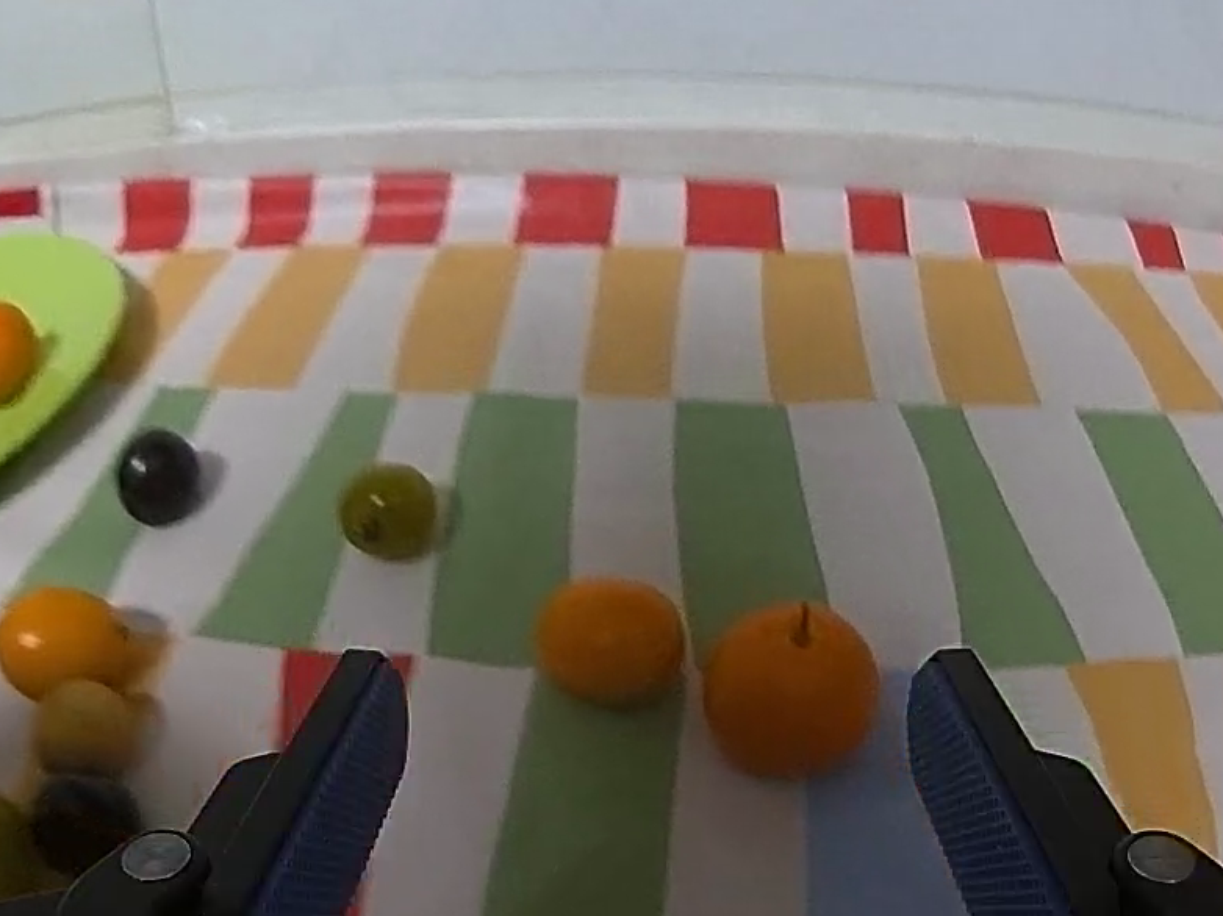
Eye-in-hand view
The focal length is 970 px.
object width the green fruit at pixel (387, 513): 28 mm
the yellow fruit at pixel (612, 640) breadth: 36 mm
3D distance between the green fruit at pixel (387, 513) and the yellow fruit at pixel (612, 640): 78 mm
viewer distance to the dark fruit at pixel (160, 463): 265 mm
